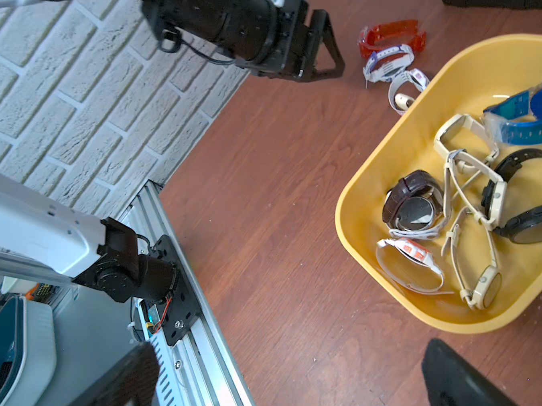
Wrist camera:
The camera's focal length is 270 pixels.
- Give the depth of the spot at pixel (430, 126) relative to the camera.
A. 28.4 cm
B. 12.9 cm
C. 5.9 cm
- A
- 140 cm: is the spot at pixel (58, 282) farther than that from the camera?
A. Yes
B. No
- B
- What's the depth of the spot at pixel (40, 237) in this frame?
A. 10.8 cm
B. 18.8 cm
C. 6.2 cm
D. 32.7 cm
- D
